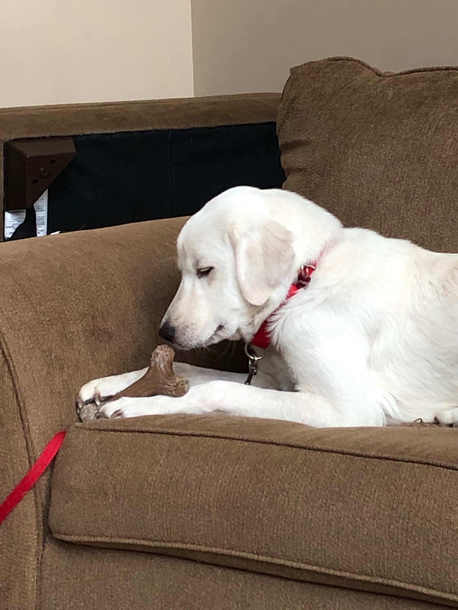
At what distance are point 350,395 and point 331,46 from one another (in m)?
1.94

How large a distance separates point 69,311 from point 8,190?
969 mm

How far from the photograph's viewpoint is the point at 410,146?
192 centimetres

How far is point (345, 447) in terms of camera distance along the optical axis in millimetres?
1214

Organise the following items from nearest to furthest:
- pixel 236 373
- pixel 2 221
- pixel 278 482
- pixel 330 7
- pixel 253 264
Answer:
pixel 278 482 → pixel 253 264 → pixel 236 373 → pixel 2 221 → pixel 330 7

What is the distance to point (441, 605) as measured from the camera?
3.62 feet

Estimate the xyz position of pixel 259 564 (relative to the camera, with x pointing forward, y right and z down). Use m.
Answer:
(1.22, 0.05, 0.43)

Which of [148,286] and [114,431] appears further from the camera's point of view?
[148,286]

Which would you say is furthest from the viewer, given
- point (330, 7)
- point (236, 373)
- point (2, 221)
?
point (330, 7)

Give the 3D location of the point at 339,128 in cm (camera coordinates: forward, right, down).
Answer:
(202, 30, -48)

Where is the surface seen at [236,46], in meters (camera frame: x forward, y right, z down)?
(3.53, 0.03, -1.23)

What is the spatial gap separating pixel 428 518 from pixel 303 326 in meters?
0.59

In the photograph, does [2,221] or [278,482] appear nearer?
[278,482]

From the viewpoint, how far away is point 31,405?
142 centimetres

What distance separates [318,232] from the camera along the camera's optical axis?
1688mm

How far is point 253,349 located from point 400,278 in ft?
1.30

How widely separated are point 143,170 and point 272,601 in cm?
177

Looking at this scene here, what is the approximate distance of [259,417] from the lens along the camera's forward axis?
4.94ft

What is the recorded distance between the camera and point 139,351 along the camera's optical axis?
169 centimetres

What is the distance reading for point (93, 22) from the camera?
3.50 meters

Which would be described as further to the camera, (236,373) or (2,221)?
(2,221)

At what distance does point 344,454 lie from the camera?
1204mm

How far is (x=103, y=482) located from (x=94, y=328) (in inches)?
14.6
